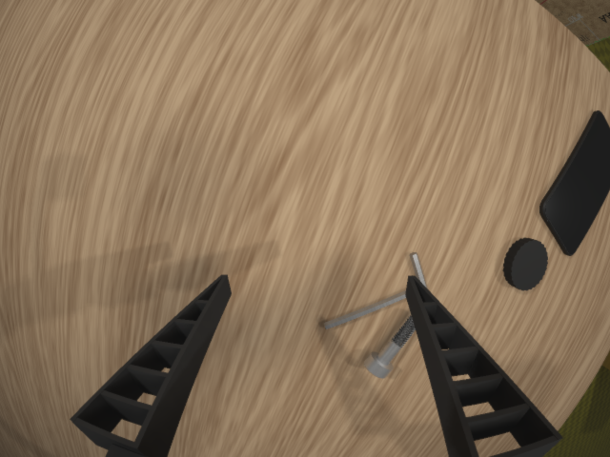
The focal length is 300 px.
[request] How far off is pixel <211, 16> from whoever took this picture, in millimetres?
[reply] 189 millimetres
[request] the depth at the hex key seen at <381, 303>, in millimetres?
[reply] 217 millimetres
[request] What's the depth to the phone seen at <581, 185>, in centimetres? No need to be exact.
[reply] 20 centimetres
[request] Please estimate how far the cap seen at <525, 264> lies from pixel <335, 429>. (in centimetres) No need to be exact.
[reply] 24 centimetres
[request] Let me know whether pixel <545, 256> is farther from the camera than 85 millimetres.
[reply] yes
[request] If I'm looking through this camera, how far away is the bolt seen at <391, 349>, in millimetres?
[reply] 211 millimetres
